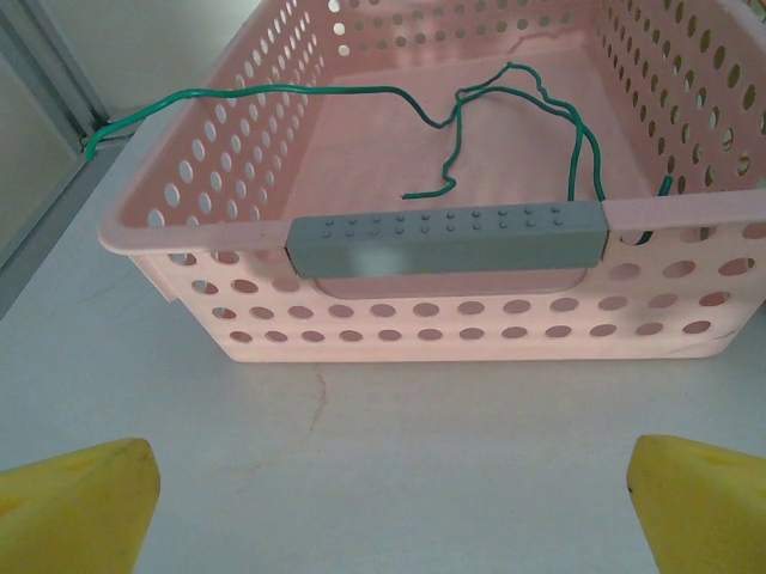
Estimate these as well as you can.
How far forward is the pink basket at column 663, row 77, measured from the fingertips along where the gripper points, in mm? 183mm
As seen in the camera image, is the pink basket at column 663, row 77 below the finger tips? no
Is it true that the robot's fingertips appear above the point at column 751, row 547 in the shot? yes
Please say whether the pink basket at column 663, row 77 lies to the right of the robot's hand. yes
